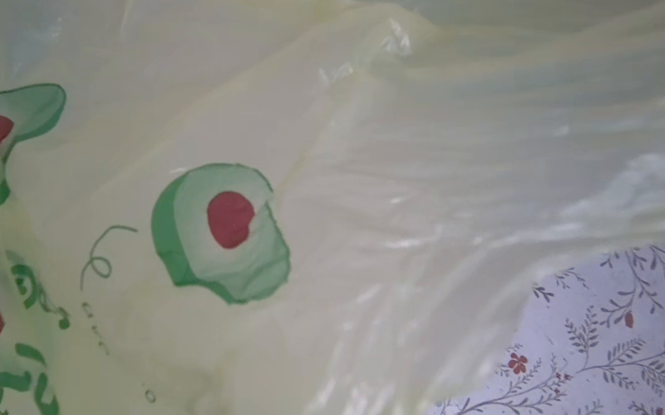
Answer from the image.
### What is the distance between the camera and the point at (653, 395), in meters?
0.348m.

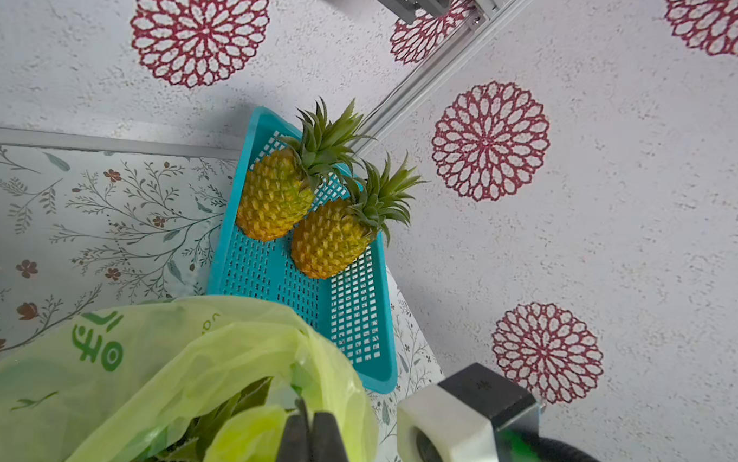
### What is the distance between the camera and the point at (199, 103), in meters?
0.488m.

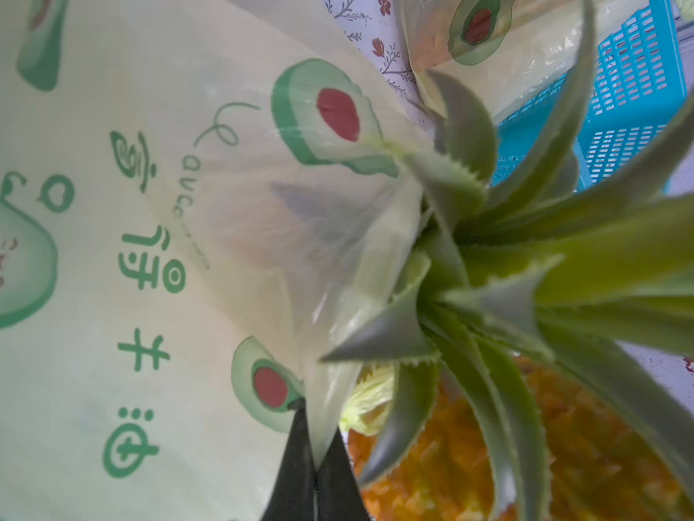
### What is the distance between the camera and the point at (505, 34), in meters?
0.215m.

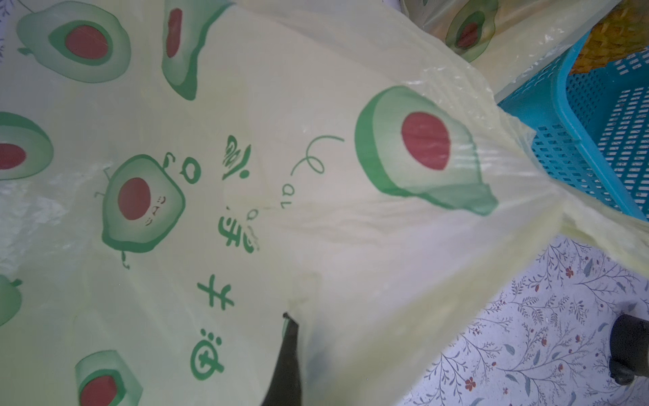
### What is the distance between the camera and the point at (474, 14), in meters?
0.203m.

